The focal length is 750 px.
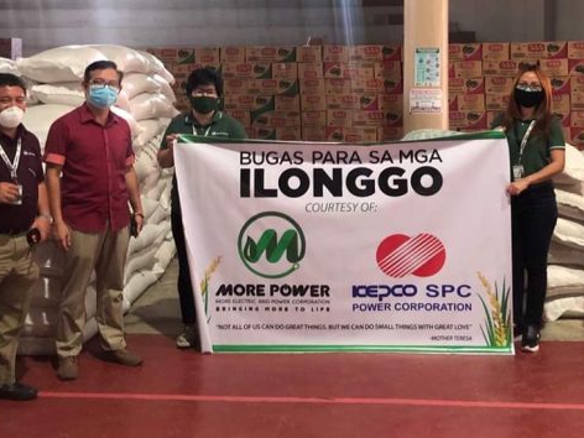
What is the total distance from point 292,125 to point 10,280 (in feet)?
16.9

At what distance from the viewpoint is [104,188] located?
12.6ft

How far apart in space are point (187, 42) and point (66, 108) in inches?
242

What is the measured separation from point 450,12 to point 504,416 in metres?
9.30

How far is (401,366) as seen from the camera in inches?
155

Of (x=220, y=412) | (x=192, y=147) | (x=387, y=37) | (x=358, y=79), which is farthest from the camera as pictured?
(x=387, y=37)

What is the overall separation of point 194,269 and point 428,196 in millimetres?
1328

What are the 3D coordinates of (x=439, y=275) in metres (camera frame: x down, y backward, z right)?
(0.30, -4.02, 0.80)

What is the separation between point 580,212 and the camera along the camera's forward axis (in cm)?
457

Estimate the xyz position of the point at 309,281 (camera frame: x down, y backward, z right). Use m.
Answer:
(0.34, -4.13, 0.10)

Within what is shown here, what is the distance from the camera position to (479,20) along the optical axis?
11505mm

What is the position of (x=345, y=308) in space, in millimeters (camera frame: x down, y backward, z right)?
(491, -4119, 295)

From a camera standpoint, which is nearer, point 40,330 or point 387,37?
point 40,330

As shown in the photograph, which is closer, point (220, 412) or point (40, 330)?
point (220, 412)

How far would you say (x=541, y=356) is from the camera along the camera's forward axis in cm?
407

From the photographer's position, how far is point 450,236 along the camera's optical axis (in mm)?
4001

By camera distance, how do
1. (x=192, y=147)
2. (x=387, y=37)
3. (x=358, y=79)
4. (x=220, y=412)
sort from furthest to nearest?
(x=387, y=37) → (x=358, y=79) → (x=192, y=147) → (x=220, y=412)

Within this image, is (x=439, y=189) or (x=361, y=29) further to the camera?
(x=361, y=29)

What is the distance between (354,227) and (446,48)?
2.53m

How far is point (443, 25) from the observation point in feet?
19.3

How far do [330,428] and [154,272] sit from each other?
9.34 ft

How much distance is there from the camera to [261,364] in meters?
4.04

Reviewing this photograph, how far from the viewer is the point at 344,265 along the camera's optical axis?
4096 mm
